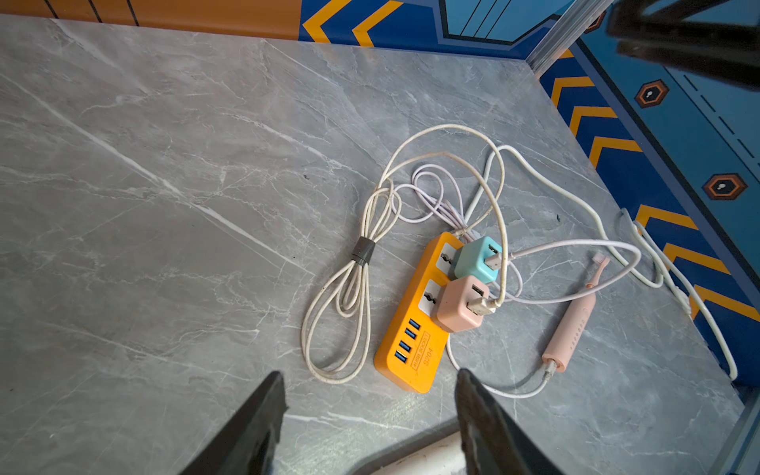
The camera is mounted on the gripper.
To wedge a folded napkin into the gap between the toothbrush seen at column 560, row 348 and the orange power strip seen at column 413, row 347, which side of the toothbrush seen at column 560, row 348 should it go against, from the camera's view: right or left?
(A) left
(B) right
(A) left

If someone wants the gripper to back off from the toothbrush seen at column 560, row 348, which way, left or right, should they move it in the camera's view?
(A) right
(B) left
(B) left

